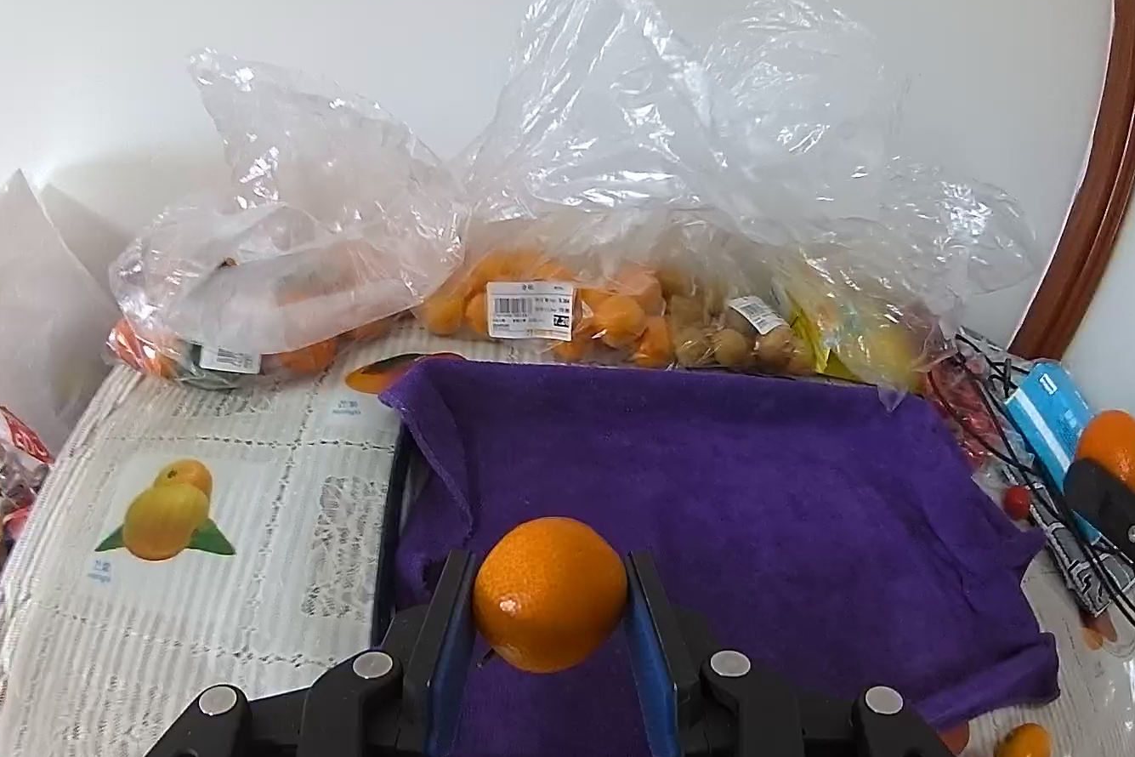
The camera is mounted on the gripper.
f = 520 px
Query: Which one is farther, camera-wise: the patterned tablecloth @ (159, 634) or the purple towel @ (771, 515)? Use a full sentence.
Result: Out of the patterned tablecloth @ (159, 634) and the purple towel @ (771, 515), the one further from the camera is the purple towel.
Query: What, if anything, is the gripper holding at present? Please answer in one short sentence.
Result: The gripper is holding a round orange citrus fruit between its two jaws.
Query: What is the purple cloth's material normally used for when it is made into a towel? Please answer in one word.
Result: Drying
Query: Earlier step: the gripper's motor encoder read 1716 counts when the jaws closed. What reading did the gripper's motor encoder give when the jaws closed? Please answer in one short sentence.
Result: The encoder read 1716 counts when the jaws closed.
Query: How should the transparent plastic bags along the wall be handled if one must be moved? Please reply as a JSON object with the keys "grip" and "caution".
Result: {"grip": "Gather the loose upper part of the bag and lift it slowly", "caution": "Avoid tearing the thin plastic or squeezing the contents"}
Query: How far off is the purple towel @ (771, 515) from the patterned tablecloth @ (159, 634)? [mm] Use a full sentence.
Result: The patterned tablecloth @ (159, 634) and the purple towel @ (771, 515) sit about 310 mm from each other.
